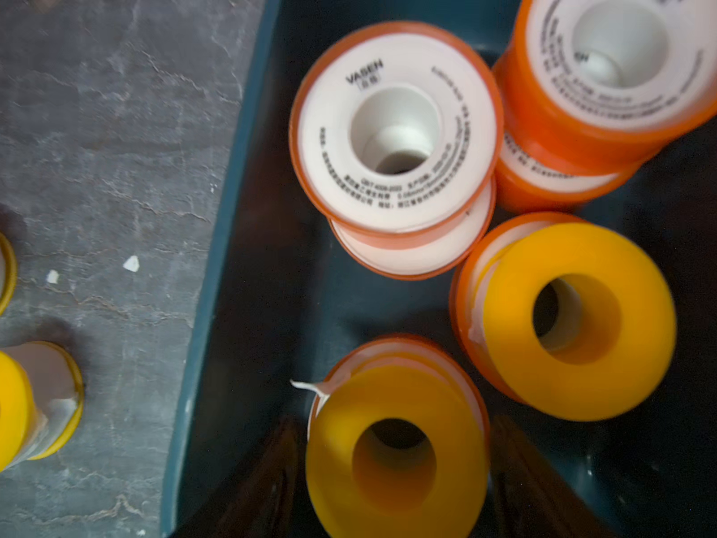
Starting from the middle of the photo, should the arm slide left or right to avoid the orange sealing-tape roll seen at (615, 73)? left
To drag the orange sealing-tape roll seen at (615, 73) away from the centre of the photo, which way should it be pulled, left or right? right
